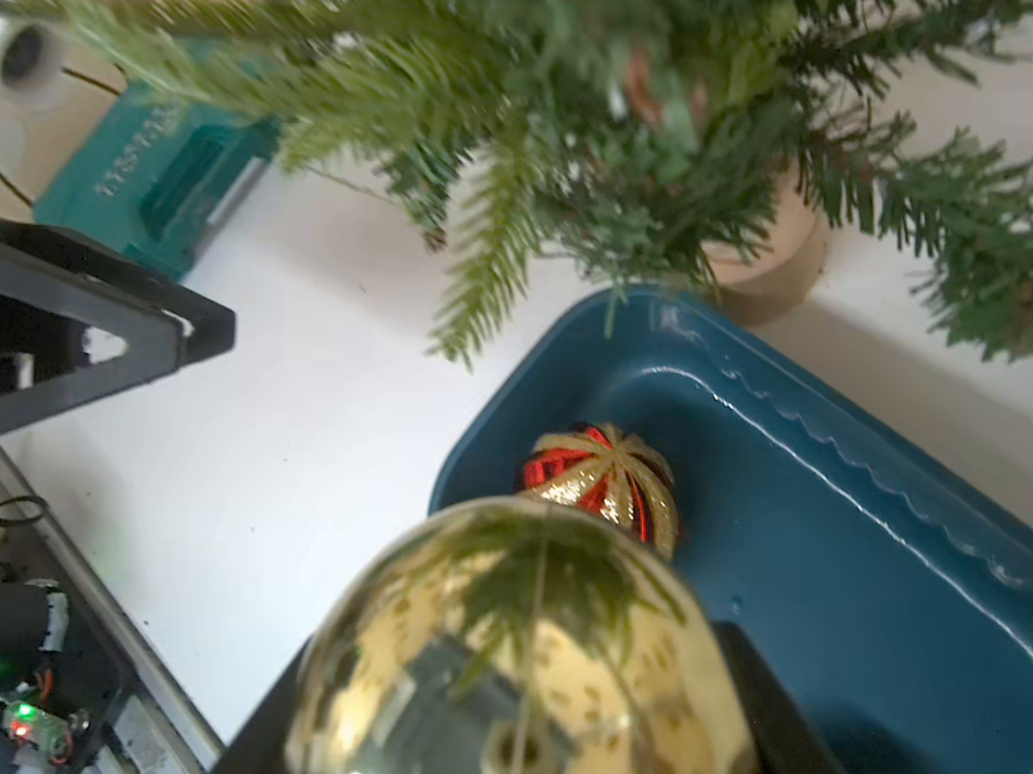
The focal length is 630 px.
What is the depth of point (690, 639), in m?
0.072
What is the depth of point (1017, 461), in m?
0.254
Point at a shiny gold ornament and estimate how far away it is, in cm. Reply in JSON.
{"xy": [521, 726], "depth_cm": 6.1}
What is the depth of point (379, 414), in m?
0.391
